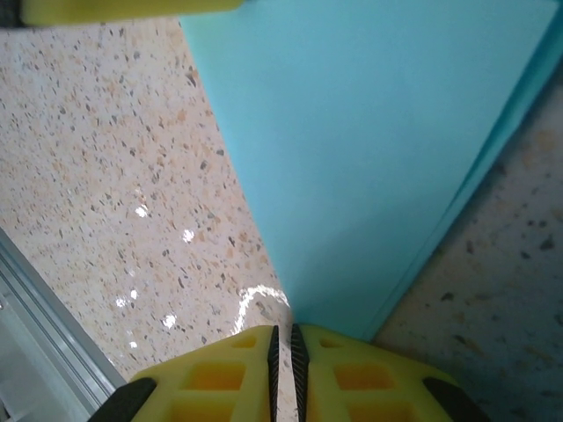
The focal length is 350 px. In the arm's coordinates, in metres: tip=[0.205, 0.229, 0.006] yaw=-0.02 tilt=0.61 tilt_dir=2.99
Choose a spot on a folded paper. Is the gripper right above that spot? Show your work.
Folded paper: pixel (369, 131)
Spot straight below the gripper: (292, 337)
Offset right in the image ~ 0.018 m
Offset up in the image ~ 0.056 m
Image right, in the arm's axes = (cos(yaw), sin(yaw)) = (cos(-0.02), sin(-0.02)) = (1.000, -0.020)
Image up, in the arm's axes = (-sin(yaw), cos(yaw)) = (0.020, 1.000)
Move = offset right * image right + offset up * image up = 0.018 * (1.000, -0.020) + 0.056 * (0.020, 1.000) = (0.019, 0.056) m
New position = tip + move = (0.205, 0.229) + (0.019, 0.056) = (0.224, 0.285) m
Length of the move = sqrt(0.019**2 + 0.056**2) = 0.059 m
Lined up (within 0.02 m)? 0.059 >= 0.02, so no
